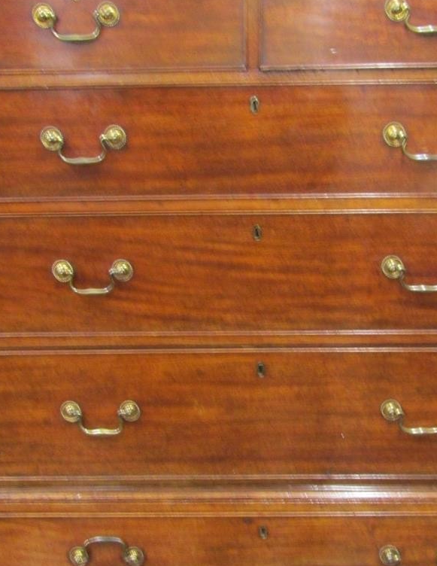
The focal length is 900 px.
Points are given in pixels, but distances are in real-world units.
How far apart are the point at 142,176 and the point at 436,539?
0.70 metres

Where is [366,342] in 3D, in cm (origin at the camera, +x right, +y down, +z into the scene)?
(22, 9, 131)

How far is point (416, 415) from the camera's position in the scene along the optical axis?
4.35 feet

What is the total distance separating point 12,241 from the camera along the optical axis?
51.9 inches

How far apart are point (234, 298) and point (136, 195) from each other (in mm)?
202

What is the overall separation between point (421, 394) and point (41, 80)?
27.6 inches

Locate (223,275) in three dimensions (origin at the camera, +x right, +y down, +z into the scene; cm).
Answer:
(1, -1, 131)

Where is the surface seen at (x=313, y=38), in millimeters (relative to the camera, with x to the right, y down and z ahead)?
(129, -328, 1252)

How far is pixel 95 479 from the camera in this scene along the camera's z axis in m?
1.37

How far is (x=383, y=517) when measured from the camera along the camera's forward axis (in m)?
1.34

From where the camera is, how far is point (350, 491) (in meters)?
1.34

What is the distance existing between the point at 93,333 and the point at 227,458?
28 centimetres

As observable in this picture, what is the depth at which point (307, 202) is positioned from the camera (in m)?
1.28

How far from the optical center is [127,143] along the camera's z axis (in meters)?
1.29

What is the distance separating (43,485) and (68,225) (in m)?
0.40

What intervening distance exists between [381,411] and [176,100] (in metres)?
0.54

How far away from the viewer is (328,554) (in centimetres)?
135

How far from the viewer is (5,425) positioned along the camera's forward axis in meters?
1.36
